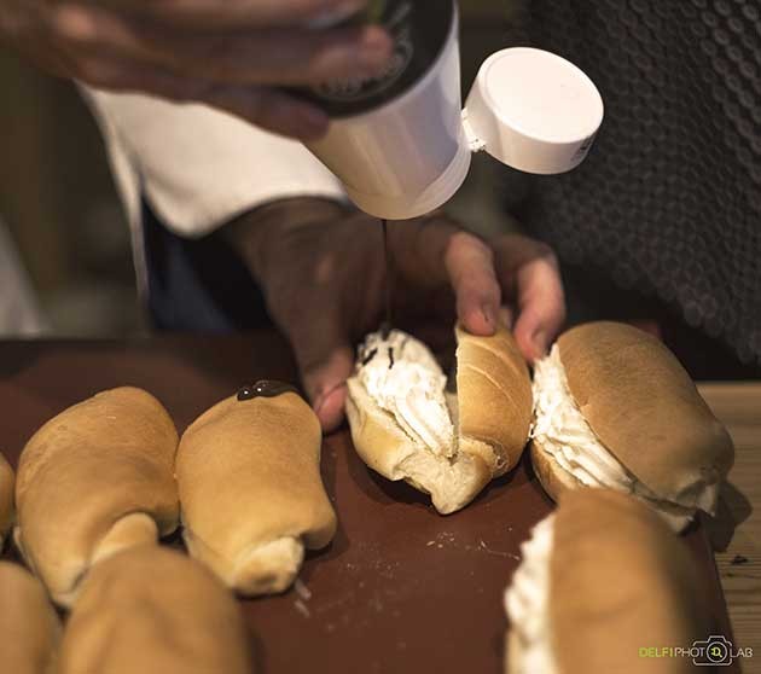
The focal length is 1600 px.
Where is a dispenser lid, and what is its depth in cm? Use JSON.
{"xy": [533, 111], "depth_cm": 62.3}
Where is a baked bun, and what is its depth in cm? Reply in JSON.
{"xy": [94, 487], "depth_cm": 59.6}
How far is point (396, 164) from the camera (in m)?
0.588
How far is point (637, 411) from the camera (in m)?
0.621
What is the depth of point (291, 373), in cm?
73.3
